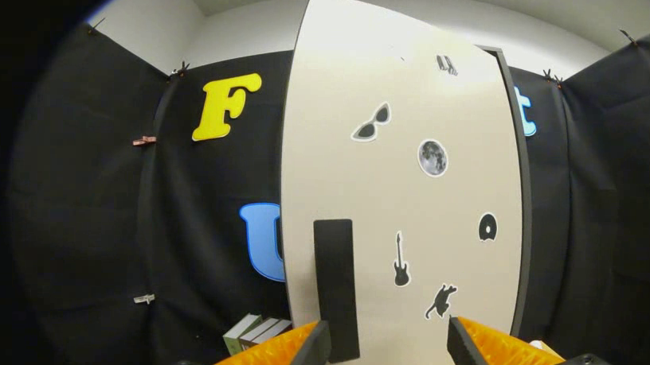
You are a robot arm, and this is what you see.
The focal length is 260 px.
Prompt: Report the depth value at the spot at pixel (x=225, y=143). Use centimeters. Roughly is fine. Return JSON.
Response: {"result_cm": 94}

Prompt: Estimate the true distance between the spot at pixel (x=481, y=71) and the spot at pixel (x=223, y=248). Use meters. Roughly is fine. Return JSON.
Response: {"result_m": 0.95}

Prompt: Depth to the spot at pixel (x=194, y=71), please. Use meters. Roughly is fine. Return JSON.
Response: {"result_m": 1.03}

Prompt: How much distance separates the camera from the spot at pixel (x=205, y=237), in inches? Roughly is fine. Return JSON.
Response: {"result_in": 35}

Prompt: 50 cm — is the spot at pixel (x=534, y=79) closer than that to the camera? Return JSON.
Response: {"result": false}

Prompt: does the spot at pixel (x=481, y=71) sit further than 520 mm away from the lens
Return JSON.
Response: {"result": false}

